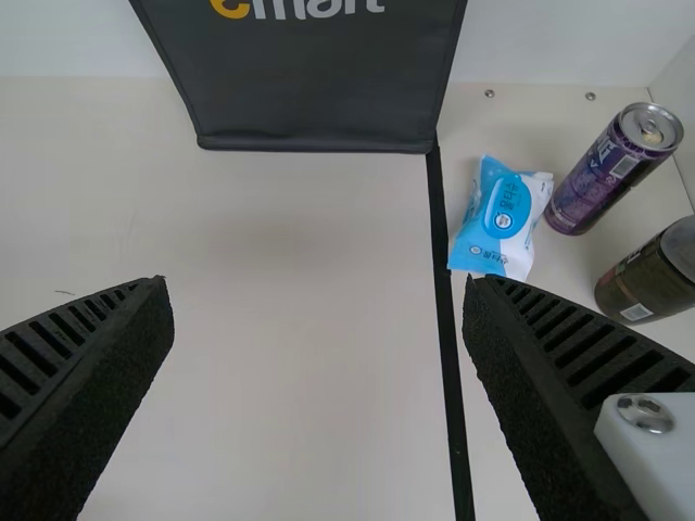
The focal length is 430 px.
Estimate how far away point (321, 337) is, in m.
0.445
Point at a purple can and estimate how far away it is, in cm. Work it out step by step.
Pixel: (608, 175)
Edge pixels: (590, 145), (629, 188)
Size in pixels = √((629 − 590)² + (188 − 145)²) = 58 px
Actual size ≈ 5.5 cm
Distance = focal length × actual size ÷ size in pixels = 430 × 5.5 ÷ 58 = 40.8 cm
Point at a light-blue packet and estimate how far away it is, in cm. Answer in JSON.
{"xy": [504, 219], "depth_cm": 44.4}
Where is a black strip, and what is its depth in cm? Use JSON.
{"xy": [447, 326], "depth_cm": 45.2}
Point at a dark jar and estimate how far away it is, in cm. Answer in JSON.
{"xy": [651, 276], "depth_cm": 37.9}
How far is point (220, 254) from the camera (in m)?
0.484
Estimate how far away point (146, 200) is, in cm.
51.3
